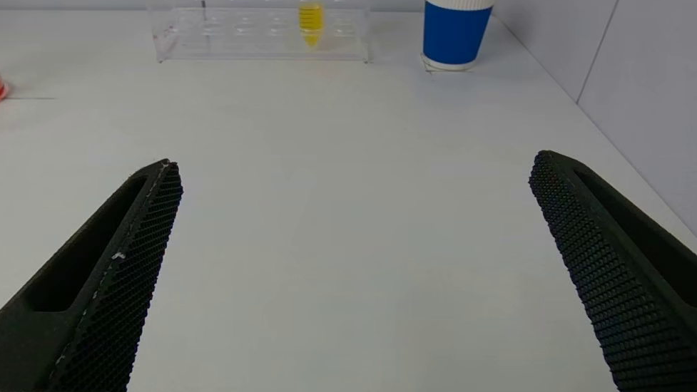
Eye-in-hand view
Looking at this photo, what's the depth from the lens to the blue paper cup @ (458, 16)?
Approx. 461 mm
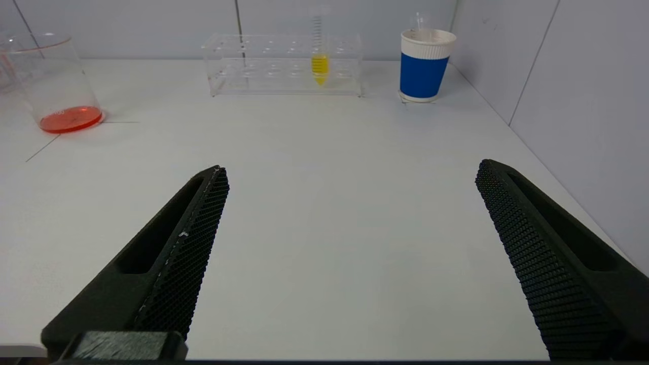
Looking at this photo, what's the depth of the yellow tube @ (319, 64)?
Approx. 499 mm
